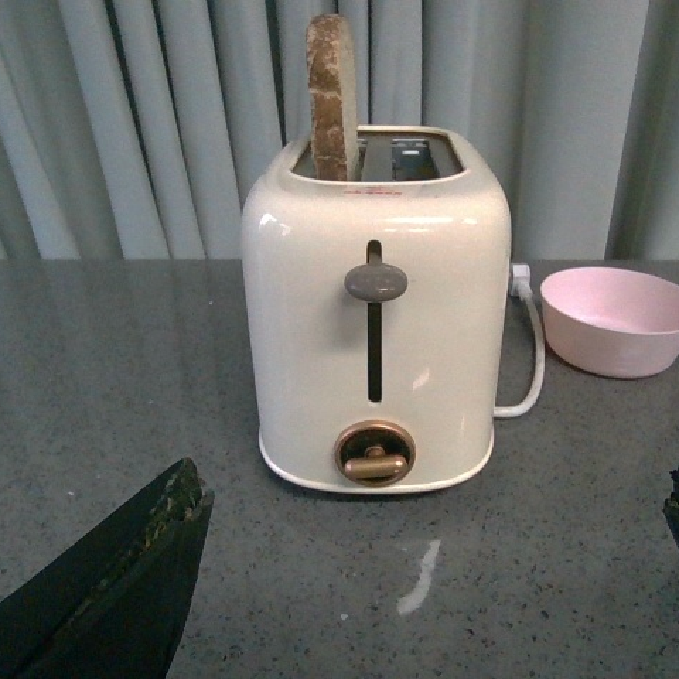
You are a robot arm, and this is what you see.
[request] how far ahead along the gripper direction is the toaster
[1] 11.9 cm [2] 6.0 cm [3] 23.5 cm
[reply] 1
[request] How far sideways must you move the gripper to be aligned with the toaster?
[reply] left 0.9 cm
